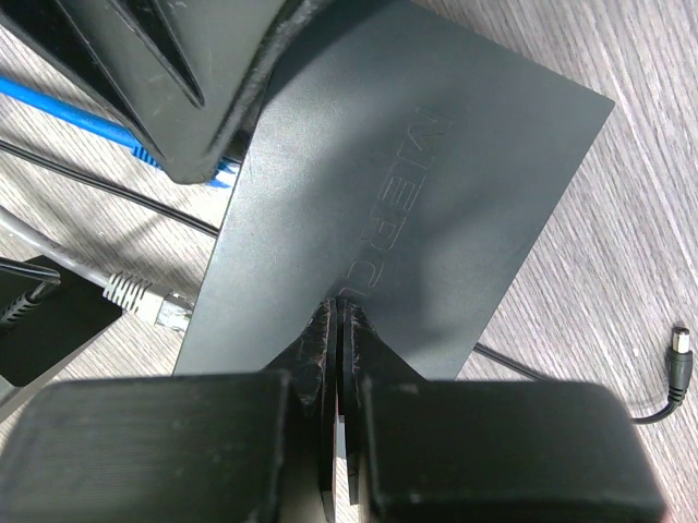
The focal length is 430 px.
I wonder if the white plug located at 136,292 is further away from the camera than point 7,301.
Answer:
Yes
Please determine how far apart the white plug located at 136,292 and point 86,37 are. [millimeters]
Answer:
90 millimeters
what is distance of point 86,37 to the camera
[millimeters]
Answer:
98 millimeters
Give me the depth of point 177,106. [millimeters]
Answer:
112 millimeters
Report the depth value at point 229,226. [millimeters]
Answer:
141 millimeters
From where this photo was taken, how far away is point 163,233? [millimeters]
Answer:
170 millimeters
From the camera, how far is point 26,130? [millimeters]
Answer:
157 millimeters
Could you work out the distance between point 163,233 and point 154,272? [millimeters]
Answer:
18 millimeters
